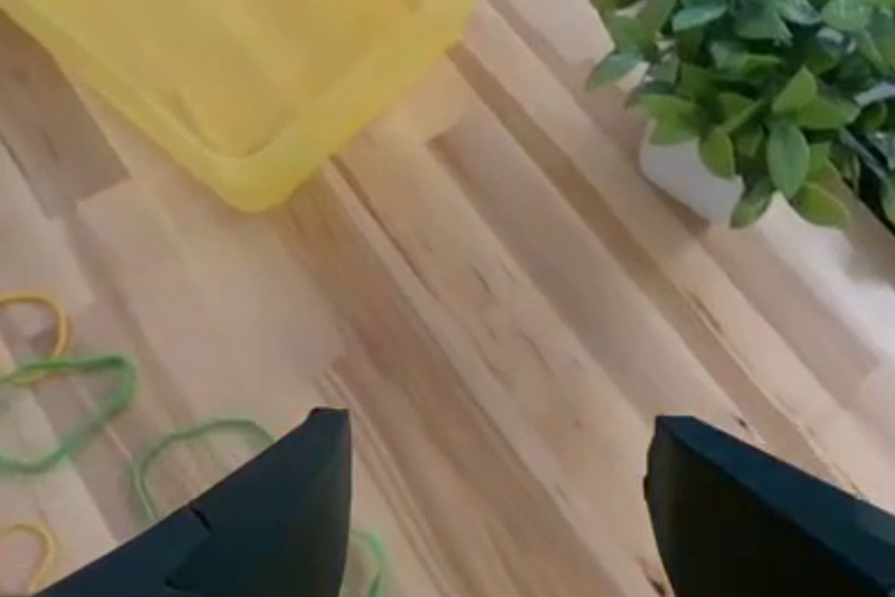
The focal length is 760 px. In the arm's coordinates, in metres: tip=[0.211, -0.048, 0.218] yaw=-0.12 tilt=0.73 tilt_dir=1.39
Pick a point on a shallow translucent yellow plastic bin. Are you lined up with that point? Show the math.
Shallow translucent yellow plastic bin: pixel (249, 5)
Going straight down, the gripper lands at: (431, 542)
Error right in the image ≈ -0.102 m
Error up in the image ≈ 0.279 m
Image right, in the arm's axes = (cos(yaw), sin(yaw)) = (cos(-0.12), sin(-0.12)) = (0.993, -0.120)
Image up, in the arm's axes = (-sin(yaw), cos(yaw)) = (0.120, 0.993)
Move = error right × image right + error up × image up = -0.102 × (0.993, -0.120) + 0.279 × (0.120, 0.993) = (-0.068, 0.289) m
Target = tip + move = (0.211, -0.048) + (-0.068, 0.289) = (0.143, 0.241) m
Length of the move = √((-0.068)² + 0.289²) = 0.297 m
Lined up (within 0.02 m)? 0.297 ≥ 0.02, so no
